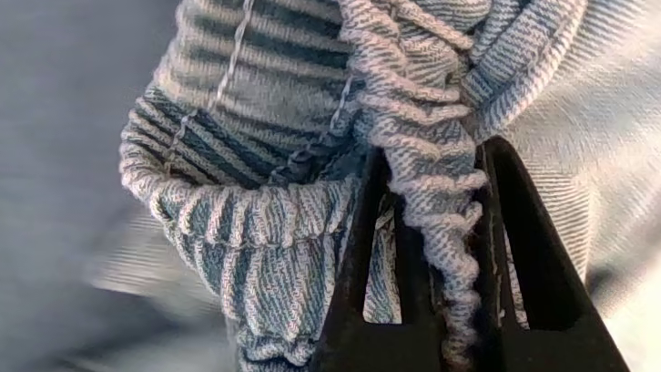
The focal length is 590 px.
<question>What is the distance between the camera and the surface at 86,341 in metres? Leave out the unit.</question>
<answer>0.185</answer>
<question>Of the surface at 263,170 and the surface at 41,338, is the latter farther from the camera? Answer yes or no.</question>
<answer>yes</answer>
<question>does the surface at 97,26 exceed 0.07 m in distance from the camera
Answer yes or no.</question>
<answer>yes</answer>
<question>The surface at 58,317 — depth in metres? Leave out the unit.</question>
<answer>0.179</answer>
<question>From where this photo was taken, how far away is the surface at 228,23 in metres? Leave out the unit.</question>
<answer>0.139</answer>
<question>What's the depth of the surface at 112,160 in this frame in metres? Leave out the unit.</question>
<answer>0.164</answer>
